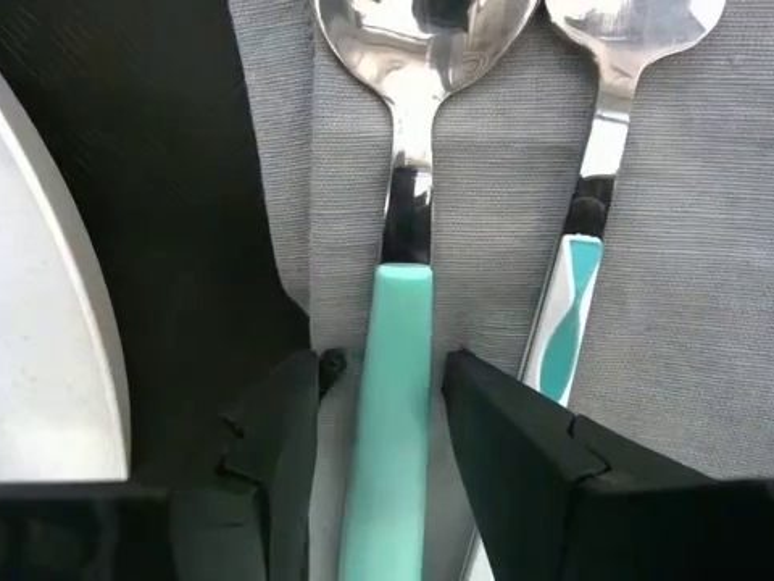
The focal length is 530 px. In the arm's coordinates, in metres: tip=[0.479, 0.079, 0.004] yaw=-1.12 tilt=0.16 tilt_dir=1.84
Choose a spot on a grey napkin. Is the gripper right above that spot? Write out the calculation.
Grey napkin: pixel (734, 242)
Going straight down, the gripper lands at: (393, 378)
Error right in the image: about 0.061 m
Error up in the image: about 0.030 m
Image right, in the arm's axes = (cos(yaw), sin(yaw)) = (cos(-1.12), sin(-1.12)) = (0.436, -0.900)
Image up, in the arm's axes = (-sin(yaw), cos(yaw)) = (0.900, 0.436)
Move = error right * image right + error up * image up = 0.061 * (0.436, -0.900) + 0.030 * (0.900, 0.436) = (0.054, -0.042) m
Target = tip + move = (0.479, 0.079) + (0.054, -0.042) = (0.533, 0.037) m
Distance to move = sqrt(0.054^2 + (-0.042)^2) = 0.068 m
Lined up (within 0.02 m)? 0.068 >= 0.02, so no
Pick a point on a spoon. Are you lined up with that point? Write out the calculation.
Spoon: pixel (399, 349)
Going straight down, the gripper lands at: (393, 378)
Error right in the image: about 0.000 m
Error up in the image: about 0.010 m
Image right, in the arm's axes = (cos(yaw), sin(yaw)) = (cos(-1.12), sin(-1.12)) = (0.436, -0.900)
Image up, in the arm's axes = (-sin(yaw), cos(yaw)) = (0.900, 0.436)
Move = error right * image right + error up * image up = 0.000 * (0.436, -0.900) + 0.010 * (0.900, 0.436) = (0.009, 0.004) m
Target = tip + move = (0.479, 0.079) + (0.009, 0.004) = (0.488, 0.083) m
Distance to move = sqrt(0.009^2 + 0.004^2) = 0.010 m
Lined up (within 0.02 m)? 0.010 < 0.02, so yes
